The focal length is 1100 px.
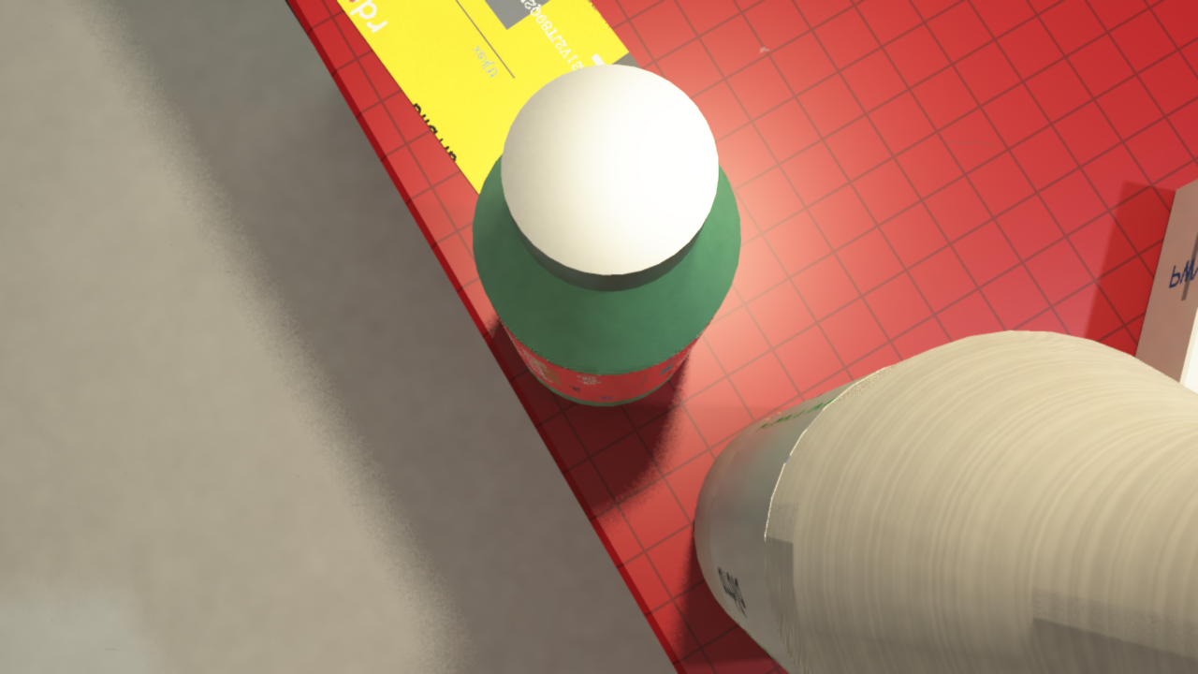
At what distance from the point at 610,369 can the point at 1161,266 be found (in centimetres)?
16.7

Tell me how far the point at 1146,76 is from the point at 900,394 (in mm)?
204

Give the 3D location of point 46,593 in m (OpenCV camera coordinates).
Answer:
(-0.446, 0.207, 0.885)

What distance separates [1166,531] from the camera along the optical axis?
0.079 meters

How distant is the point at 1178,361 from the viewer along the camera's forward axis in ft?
0.834

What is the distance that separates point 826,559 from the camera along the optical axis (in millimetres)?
128

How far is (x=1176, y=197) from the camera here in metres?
0.282

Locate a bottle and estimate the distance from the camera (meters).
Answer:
(606, 233), 0.150 meters

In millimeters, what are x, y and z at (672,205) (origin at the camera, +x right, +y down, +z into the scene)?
(10, -18, 151)

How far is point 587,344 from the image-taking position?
0.594 ft

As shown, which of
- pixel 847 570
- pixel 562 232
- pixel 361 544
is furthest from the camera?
pixel 361 544

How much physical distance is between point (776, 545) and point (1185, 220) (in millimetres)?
183

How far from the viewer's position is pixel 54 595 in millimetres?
885

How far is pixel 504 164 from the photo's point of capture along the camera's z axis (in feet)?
0.496

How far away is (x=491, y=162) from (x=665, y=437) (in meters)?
0.084

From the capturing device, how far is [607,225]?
0.493ft

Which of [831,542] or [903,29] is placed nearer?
[831,542]

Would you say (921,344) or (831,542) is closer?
(831,542)
